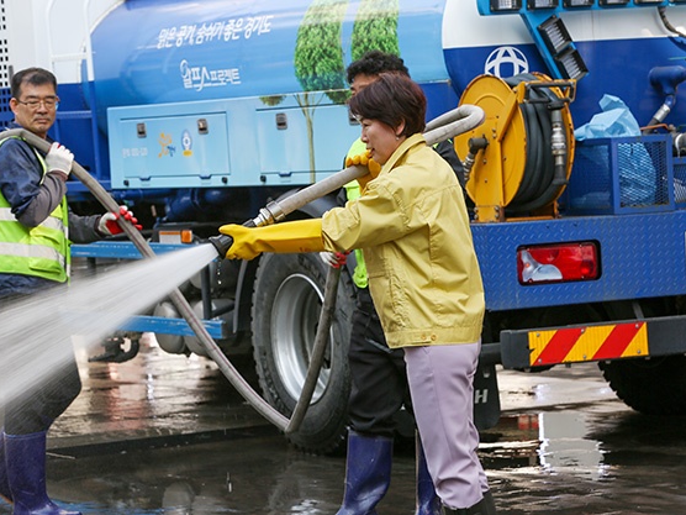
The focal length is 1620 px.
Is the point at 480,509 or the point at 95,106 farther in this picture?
the point at 95,106

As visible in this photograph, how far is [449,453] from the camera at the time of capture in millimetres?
5408

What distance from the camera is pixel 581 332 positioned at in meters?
7.00

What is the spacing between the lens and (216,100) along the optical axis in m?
8.63

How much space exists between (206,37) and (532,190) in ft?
8.48

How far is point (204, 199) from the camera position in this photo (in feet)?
30.1

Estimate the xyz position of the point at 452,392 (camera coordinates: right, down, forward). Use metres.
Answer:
(0.36, 0.45, 5.39)

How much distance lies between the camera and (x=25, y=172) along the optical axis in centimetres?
672

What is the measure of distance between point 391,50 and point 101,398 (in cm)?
406

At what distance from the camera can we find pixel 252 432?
910 cm

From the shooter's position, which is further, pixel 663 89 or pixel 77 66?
pixel 77 66

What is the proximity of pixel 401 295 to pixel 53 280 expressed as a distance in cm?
209

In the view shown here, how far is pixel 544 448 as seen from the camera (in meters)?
8.31

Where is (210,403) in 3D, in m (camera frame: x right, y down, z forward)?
(-0.84, 0.92, 10.27)

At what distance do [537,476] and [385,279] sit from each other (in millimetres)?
2538

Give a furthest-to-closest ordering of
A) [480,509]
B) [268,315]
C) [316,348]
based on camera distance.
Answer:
[268,315]
[316,348]
[480,509]

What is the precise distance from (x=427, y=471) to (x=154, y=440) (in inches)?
120

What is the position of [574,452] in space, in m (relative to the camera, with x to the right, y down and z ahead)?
(1.16, 0.98, 8.17)

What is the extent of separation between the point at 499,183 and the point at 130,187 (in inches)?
122

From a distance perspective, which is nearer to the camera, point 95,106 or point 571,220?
point 571,220

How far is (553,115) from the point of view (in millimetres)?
6868

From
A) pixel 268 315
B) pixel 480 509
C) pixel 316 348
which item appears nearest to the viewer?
pixel 480 509

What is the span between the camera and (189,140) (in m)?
8.85
